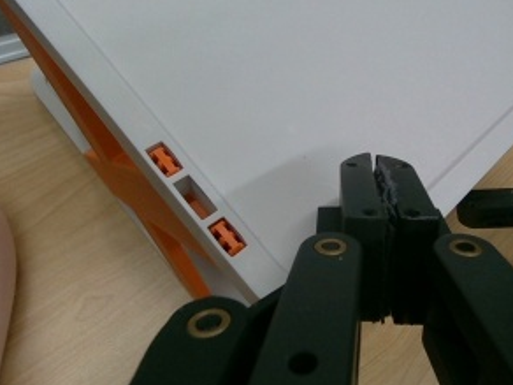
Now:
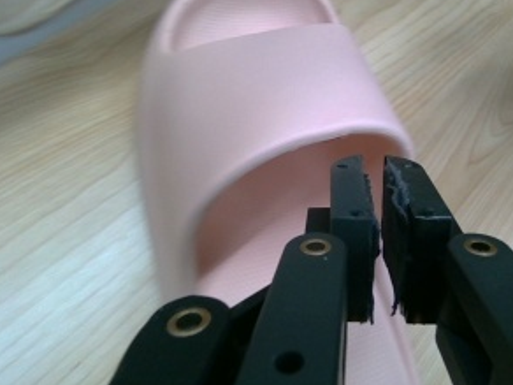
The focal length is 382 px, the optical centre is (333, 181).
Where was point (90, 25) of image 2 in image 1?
hidden
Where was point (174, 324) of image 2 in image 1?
on the gripper
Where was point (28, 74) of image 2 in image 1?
hidden
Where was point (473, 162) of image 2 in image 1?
out of view
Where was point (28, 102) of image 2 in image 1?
hidden
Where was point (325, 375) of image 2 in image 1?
on the gripper
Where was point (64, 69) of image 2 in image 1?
hidden
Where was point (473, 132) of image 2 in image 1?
out of view
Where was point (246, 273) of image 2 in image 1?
out of view
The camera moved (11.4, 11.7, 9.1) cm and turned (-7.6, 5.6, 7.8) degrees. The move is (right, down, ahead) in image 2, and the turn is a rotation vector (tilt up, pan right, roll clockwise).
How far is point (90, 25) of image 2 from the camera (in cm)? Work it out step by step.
Same point in image 1: hidden, so can't triangulate
Estimated depth ≈ 19.3 cm
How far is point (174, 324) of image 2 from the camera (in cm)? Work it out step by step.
Same point in image 1: it moves with the camera, so can't triangulate
Estimated depth ≈ 5.5 cm
